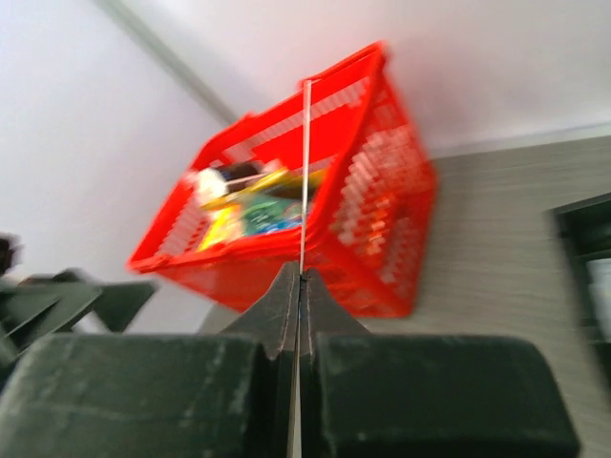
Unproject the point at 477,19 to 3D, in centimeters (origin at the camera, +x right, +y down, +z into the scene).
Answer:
(20.9, -25.6, 45.3)

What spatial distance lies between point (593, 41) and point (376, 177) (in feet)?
0.931

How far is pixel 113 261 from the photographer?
768 mm

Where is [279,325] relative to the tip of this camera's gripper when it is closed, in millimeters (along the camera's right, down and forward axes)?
(-4, 4, -63)

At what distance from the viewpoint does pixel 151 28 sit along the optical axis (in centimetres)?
77.6

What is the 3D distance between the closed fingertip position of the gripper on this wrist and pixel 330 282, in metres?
0.295

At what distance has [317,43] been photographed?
599 mm

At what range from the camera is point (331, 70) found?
1.753 feet

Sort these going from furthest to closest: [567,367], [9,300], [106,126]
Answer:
[106,126]
[567,367]
[9,300]

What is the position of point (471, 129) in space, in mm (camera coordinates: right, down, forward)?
(264, -160, 597)

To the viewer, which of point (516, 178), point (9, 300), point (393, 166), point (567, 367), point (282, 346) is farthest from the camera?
point (516, 178)

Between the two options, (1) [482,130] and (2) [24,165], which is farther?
(2) [24,165]

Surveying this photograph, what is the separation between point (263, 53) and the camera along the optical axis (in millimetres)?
678

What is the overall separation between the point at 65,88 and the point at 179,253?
0.386 meters

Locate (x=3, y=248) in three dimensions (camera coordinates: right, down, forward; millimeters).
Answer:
(-317, 21, 387)

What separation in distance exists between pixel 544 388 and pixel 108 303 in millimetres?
456

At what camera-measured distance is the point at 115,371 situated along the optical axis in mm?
32

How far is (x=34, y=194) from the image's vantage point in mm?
682

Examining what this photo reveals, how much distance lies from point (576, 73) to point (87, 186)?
821mm

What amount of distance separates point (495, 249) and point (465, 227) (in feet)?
0.193

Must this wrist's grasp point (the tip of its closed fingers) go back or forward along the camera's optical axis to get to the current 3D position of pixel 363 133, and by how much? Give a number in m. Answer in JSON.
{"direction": "forward", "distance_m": 0.252}

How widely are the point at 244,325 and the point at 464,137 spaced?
2.049 ft

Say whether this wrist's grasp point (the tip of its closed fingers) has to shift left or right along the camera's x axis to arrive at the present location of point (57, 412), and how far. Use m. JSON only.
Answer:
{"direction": "left", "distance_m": 0.018}

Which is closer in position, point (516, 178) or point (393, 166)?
point (393, 166)

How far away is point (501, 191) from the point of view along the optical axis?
51.6 centimetres

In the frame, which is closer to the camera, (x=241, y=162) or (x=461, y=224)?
(x=461, y=224)

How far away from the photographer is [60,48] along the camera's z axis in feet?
2.285
